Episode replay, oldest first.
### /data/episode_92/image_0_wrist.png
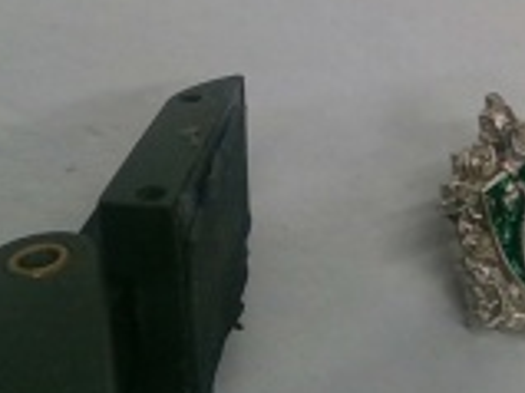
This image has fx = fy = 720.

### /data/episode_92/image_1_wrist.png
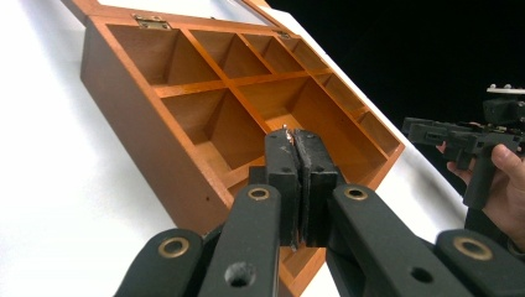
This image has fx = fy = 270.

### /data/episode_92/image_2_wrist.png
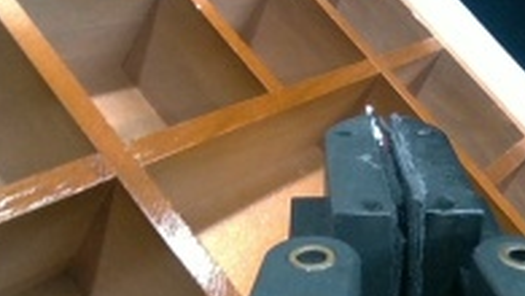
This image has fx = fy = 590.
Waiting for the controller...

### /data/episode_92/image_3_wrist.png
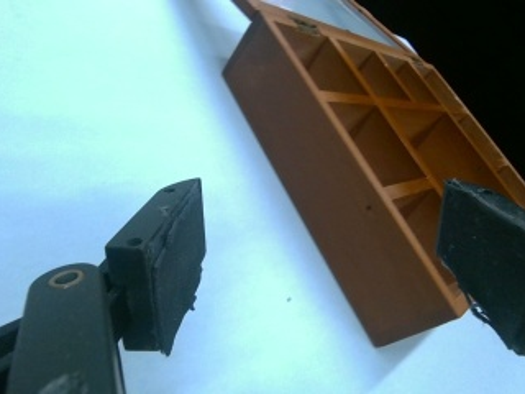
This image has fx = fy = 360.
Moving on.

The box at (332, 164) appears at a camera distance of 18.5 centimeters.
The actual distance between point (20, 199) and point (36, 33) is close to 9.8 centimeters.
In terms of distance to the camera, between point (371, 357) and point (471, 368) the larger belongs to point (471, 368).
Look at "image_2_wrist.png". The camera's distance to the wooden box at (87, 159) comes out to 14.1 centimeters.
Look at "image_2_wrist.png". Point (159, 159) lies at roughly 15.2 centimeters from the camera.
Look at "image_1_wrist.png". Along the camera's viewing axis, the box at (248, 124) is 18.9 centimeters out.
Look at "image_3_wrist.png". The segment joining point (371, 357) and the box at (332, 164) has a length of 10.0 centimeters.
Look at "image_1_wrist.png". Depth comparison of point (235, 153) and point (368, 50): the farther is point (368, 50).
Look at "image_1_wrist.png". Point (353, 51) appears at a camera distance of 110.0 centimeters.
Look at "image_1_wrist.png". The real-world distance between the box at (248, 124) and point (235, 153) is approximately 2.7 centimeters.
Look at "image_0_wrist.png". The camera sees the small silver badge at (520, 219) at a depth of 11.4 centimeters.
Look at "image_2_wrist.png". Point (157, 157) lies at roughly 15.1 centimeters from the camera.
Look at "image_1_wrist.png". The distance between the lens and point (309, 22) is 117.7 centimeters.
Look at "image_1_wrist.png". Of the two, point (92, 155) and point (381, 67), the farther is point (381, 67).
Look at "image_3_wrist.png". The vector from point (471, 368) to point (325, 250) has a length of 12.4 centimeters.
